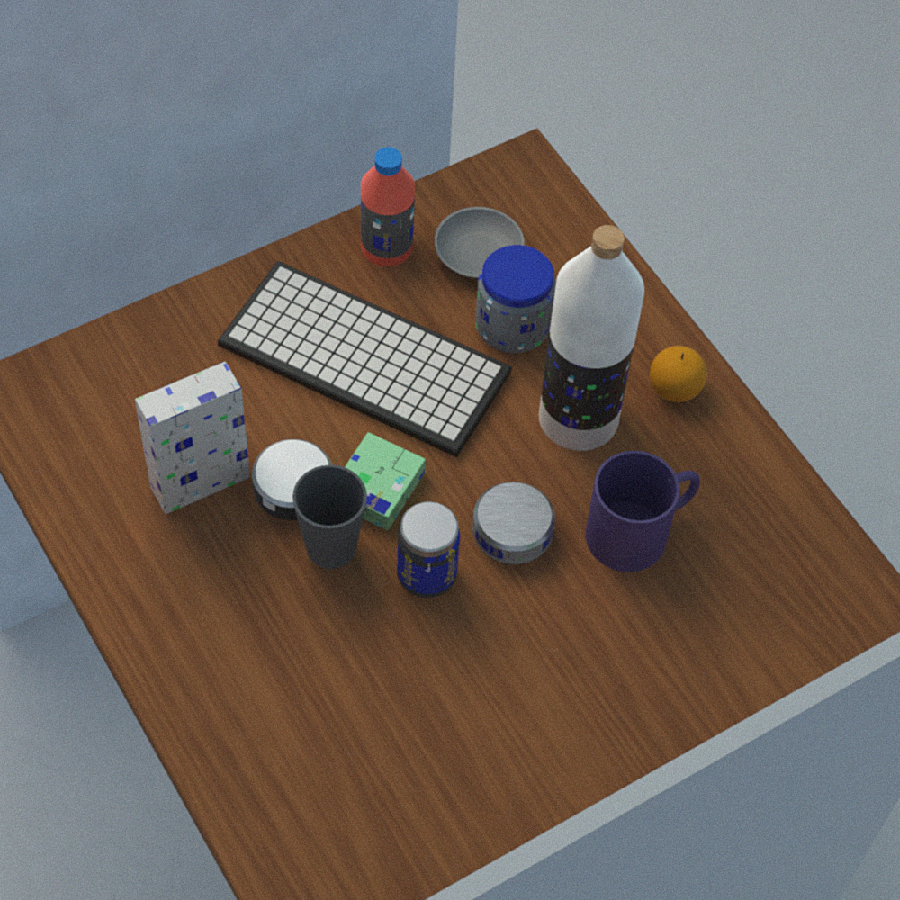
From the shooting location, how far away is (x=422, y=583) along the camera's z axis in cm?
195.9

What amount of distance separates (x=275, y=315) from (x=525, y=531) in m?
0.393

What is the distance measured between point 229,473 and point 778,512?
585 mm

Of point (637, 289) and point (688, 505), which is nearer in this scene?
point (637, 289)

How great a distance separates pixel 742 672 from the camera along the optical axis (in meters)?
1.956

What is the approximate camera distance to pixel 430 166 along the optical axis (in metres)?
2.655

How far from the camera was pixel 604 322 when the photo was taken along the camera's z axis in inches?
74.76

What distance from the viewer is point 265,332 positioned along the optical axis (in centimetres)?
214.4

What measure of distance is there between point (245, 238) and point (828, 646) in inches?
39.36

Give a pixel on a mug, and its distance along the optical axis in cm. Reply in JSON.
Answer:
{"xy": [634, 499], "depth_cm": 204.9}

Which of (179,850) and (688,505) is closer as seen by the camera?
(688,505)

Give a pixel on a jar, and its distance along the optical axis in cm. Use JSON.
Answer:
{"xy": [515, 299], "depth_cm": 208.0}

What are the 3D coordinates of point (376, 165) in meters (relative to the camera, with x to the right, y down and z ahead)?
(-0.080, -0.311, 2.107)

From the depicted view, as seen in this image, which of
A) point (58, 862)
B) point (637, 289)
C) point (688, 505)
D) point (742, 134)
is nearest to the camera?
point (637, 289)

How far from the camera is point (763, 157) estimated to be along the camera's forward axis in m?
3.571

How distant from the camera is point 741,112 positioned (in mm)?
3630

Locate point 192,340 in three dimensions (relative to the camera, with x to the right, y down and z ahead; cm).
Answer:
(-28.8, -12.2, 215.5)

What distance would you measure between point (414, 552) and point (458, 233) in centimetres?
48.2

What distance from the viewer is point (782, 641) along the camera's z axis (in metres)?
1.977
